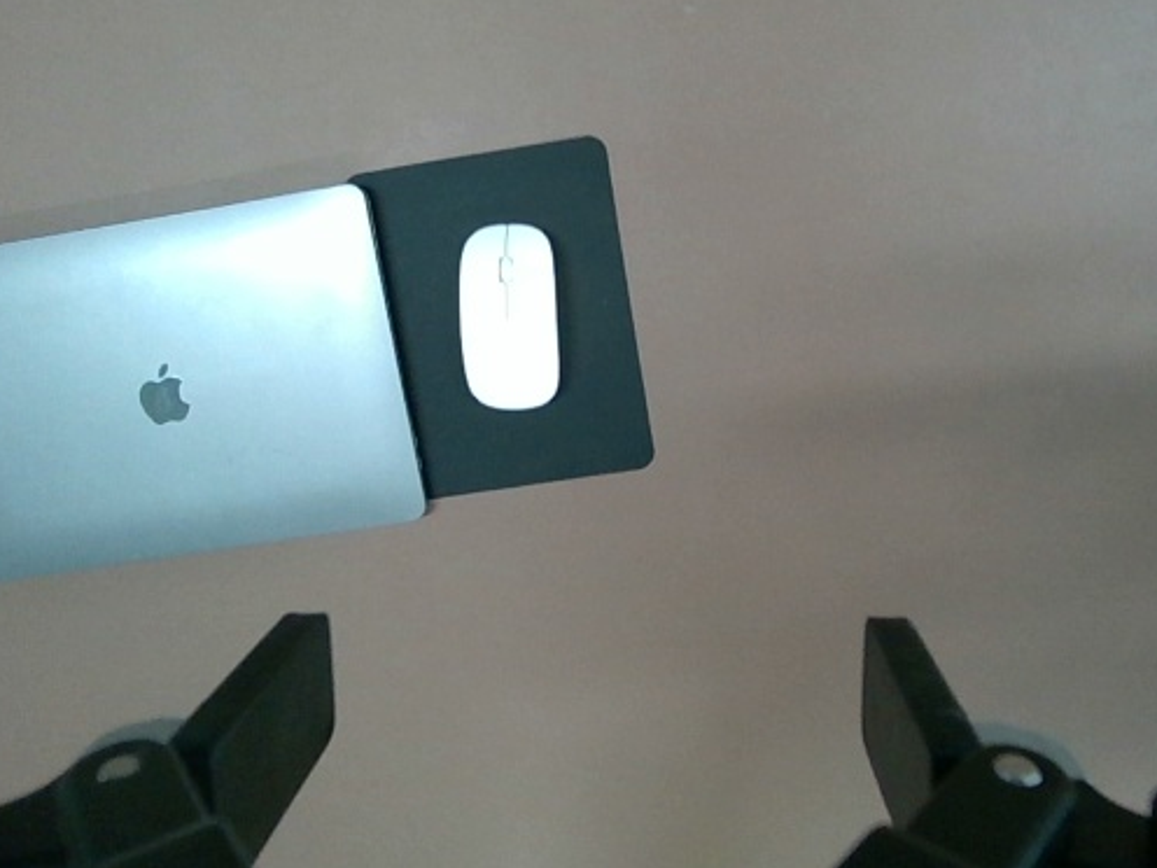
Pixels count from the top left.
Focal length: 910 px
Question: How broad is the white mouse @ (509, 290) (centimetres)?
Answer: It's about 5.8 centimetres across.

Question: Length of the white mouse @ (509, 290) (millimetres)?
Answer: 112 millimetres end to end.

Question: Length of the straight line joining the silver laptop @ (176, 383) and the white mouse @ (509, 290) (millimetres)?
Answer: My estimate is 219 millimetres.

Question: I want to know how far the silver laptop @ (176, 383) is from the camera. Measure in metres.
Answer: About 0.558 metres from the camera.

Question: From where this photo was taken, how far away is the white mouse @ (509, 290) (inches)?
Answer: Roughly 21.3 inches.

